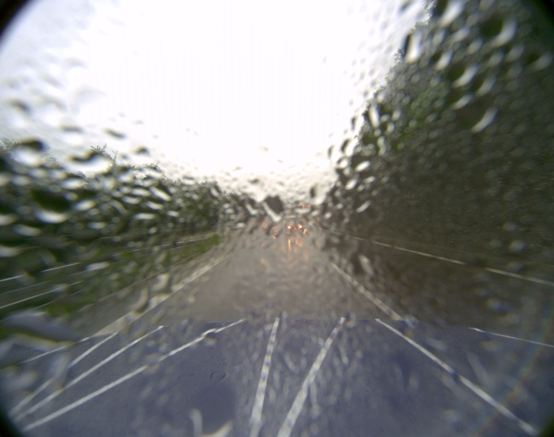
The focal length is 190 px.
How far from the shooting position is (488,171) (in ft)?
24.5

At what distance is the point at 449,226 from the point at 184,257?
11711 millimetres

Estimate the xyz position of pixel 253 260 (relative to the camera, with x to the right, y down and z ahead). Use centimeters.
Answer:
(-103, 166, 823)

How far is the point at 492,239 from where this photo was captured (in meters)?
6.67

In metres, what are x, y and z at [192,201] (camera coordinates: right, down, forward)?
(-15.93, -3.56, 36.21)

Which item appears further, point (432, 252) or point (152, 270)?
point (432, 252)

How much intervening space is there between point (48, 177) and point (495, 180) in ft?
85.8

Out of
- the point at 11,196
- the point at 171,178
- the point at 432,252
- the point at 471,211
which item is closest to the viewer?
the point at 471,211

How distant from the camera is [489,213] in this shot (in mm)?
6989

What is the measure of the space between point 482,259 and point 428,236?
3476mm

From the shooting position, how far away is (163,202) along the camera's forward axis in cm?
2777

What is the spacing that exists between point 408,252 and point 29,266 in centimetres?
1695

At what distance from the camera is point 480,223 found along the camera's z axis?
286 inches

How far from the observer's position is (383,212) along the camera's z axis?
574 inches

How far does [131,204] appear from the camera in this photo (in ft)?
69.9

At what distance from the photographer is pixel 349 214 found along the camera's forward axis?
22.2 m

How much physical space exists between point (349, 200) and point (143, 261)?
73.6 feet

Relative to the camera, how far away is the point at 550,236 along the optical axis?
531cm

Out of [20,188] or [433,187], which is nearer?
[433,187]

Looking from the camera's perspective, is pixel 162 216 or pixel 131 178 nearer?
pixel 131 178

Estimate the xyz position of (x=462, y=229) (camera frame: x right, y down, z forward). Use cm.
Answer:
(747, 35, 789)

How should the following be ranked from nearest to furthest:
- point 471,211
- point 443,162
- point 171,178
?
point 471,211 → point 443,162 → point 171,178

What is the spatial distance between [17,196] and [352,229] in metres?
24.5
